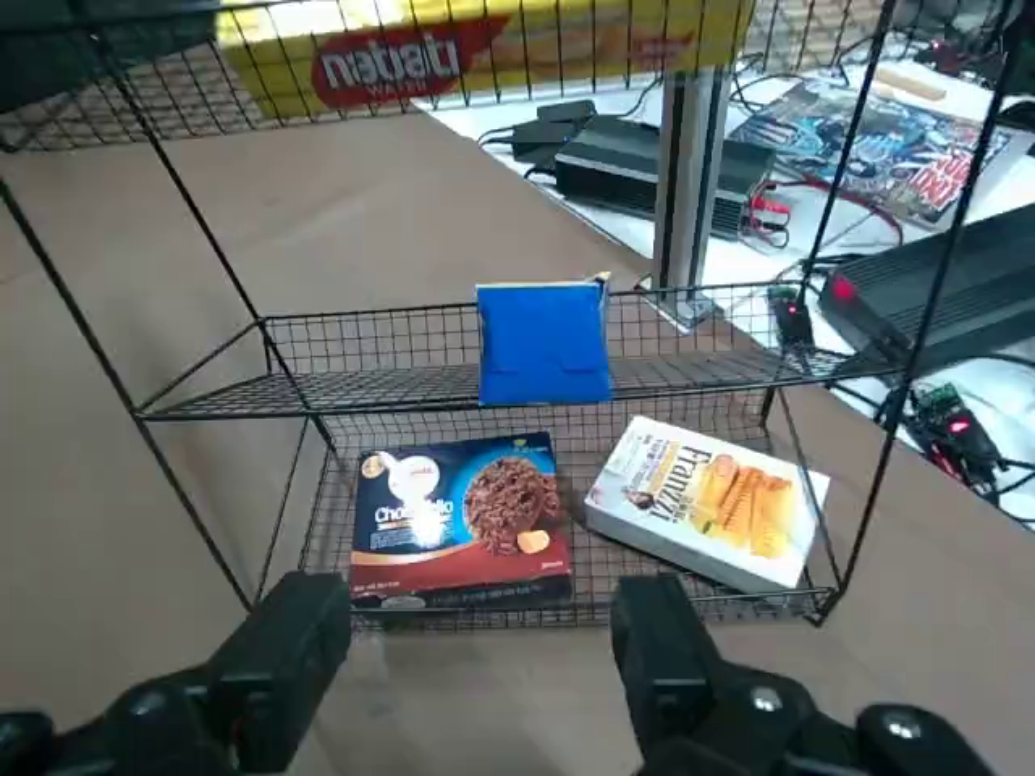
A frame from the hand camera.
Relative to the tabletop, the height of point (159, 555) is 0.0 cm.
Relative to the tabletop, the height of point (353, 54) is 37.9 cm.
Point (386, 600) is 5.7 cm above the tabletop.
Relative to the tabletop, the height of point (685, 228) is 10.8 cm.
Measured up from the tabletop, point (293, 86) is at 36.9 cm.
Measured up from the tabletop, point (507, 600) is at 3.5 cm.
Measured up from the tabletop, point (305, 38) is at 38.7 cm.
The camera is 47.0 cm above the tabletop.
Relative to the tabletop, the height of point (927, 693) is 0.0 cm.
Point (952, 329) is 5.1 cm above the tabletop.
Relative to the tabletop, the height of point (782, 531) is 5.5 cm.
